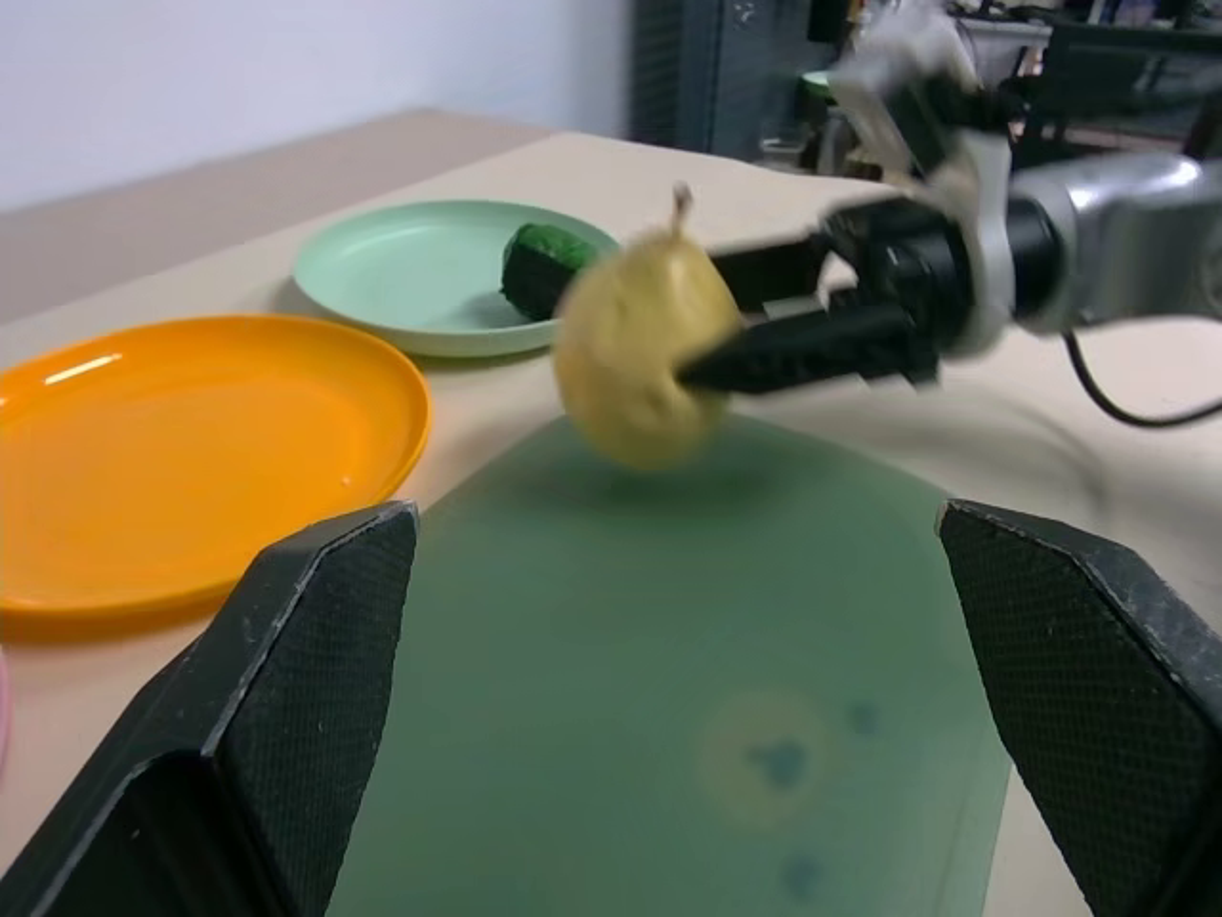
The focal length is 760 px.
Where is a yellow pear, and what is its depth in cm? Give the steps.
Location: (652, 306)
Edge pixels: (573, 419), (724, 286)
Span in pixels = sqrt((724 - 573)**2 + (419 - 286)**2) = 201 px
Physical span ~ 7.1 cm
Depth = focal length * physical span / span in pixels = 760 * 7.1 / 201 = 26.8 cm
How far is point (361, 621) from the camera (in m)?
0.082
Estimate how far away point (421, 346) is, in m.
0.384
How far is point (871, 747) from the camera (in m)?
0.216
